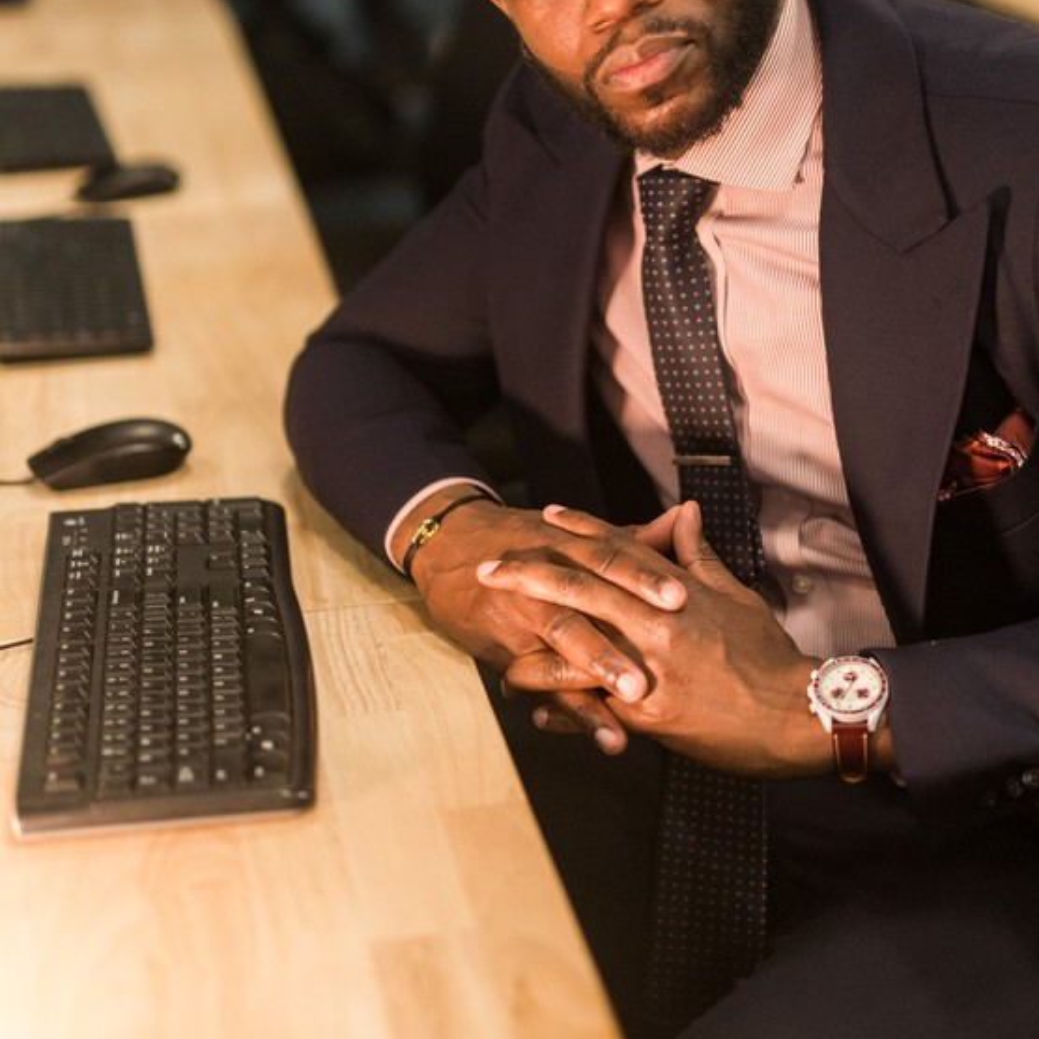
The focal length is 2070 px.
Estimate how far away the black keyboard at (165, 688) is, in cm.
136.1
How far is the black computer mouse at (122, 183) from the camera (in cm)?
255.5
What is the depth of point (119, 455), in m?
1.736
